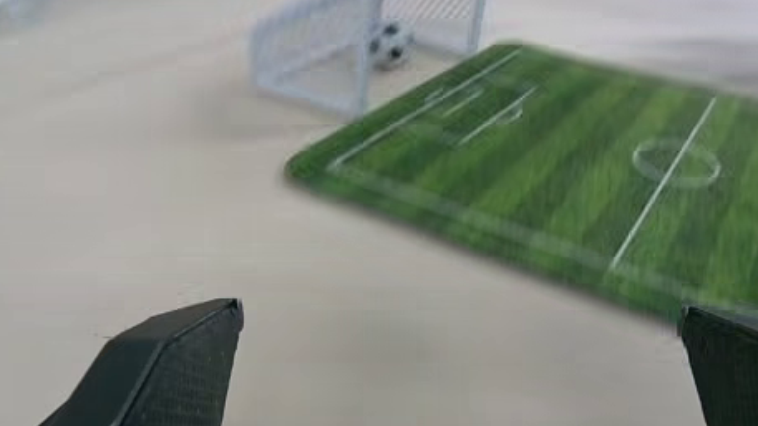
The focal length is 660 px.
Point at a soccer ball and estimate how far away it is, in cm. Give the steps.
Location: (392, 42)
Edges: (390, 22), (390, 68)
Size in pixels = 68 - 22 = 46 px
Real size ≈ 2.4 cm
Depth = focal length * real size / size in pixels = 660 * 2.4 / 46 = 34.4 cm
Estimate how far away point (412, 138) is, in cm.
25.6
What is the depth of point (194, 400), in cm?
8.1
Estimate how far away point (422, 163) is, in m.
0.24
